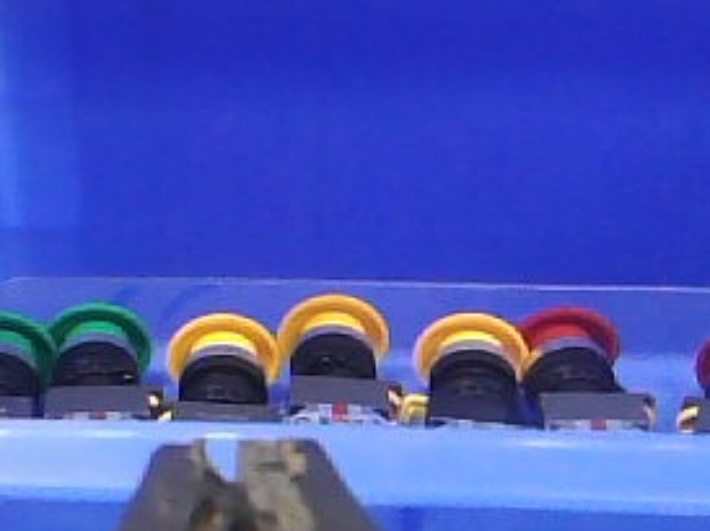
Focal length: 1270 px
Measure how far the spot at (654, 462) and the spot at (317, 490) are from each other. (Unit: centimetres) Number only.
7.7
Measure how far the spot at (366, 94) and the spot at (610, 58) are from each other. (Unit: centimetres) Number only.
8.8
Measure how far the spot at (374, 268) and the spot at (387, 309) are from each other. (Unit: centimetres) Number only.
1.9
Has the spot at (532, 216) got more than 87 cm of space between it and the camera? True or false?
False.
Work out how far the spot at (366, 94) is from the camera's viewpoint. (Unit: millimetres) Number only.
472
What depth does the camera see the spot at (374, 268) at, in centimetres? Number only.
51.3
